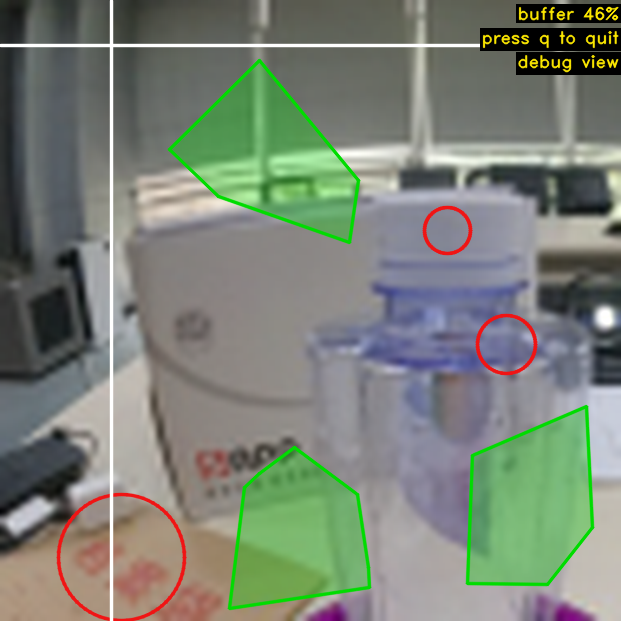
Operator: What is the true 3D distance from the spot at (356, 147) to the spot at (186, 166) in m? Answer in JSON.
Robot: {"estimate_m": 1.58}
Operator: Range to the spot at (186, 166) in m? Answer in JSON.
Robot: {"estimate_m": 5.19}
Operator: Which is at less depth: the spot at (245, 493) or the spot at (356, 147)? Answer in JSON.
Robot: {"estimate": "spot at (245, 493)"}
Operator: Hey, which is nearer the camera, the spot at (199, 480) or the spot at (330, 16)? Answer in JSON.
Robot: {"estimate": "spot at (199, 480)"}
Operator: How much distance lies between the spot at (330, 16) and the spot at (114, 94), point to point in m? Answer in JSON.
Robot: {"estimate_m": 2.03}
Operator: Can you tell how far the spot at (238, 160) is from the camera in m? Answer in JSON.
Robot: {"estimate_m": 5.14}
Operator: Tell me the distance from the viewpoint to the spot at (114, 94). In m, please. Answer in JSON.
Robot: {"estimate_m": 4.68}
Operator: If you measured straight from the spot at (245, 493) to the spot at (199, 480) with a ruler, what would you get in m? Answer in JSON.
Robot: {"estimate_m": 0.04}
